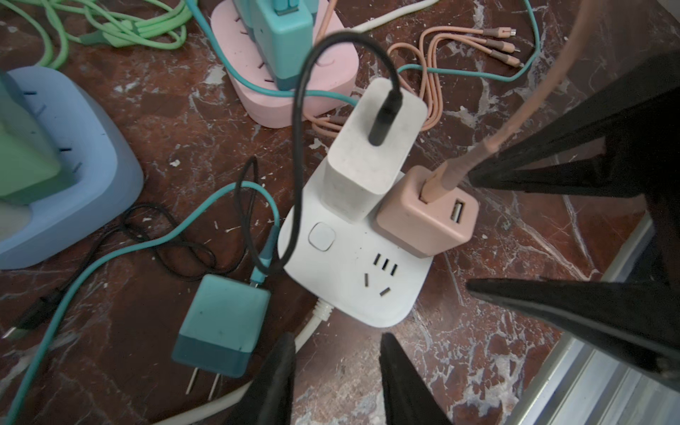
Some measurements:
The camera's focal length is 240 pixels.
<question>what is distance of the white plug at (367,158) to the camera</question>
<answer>10.6cm, roughly.</answer>
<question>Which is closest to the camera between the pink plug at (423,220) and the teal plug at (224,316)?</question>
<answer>Should be the pink plug.</answer>
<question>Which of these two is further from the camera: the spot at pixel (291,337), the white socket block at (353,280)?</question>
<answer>That would be the white socket block at (353,280).</answer>
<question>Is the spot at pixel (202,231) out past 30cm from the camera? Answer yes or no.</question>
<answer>No.</answer>
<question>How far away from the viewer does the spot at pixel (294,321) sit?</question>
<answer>That's 16.6cm.</answer>
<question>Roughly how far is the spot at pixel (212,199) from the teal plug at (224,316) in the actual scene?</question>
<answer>roughly 7.5cm</answer>
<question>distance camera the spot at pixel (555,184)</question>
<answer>Looks like 12.9cm.</answer>
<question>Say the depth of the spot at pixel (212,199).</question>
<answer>That's 16.8cm.</answer>
